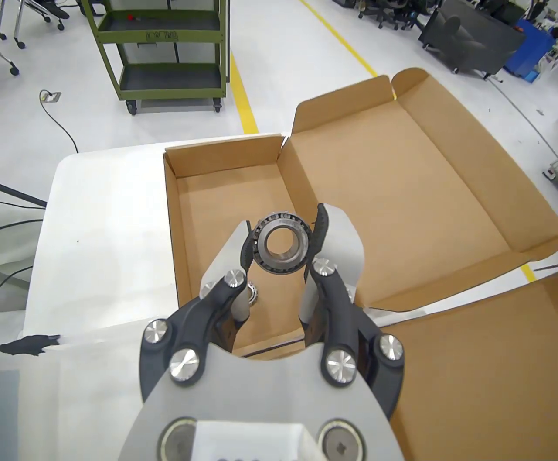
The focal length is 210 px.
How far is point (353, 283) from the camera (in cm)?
8.7
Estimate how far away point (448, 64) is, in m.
2.215
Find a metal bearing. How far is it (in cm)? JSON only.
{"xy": [289, 261], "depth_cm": 12.5}
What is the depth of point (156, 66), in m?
1.288
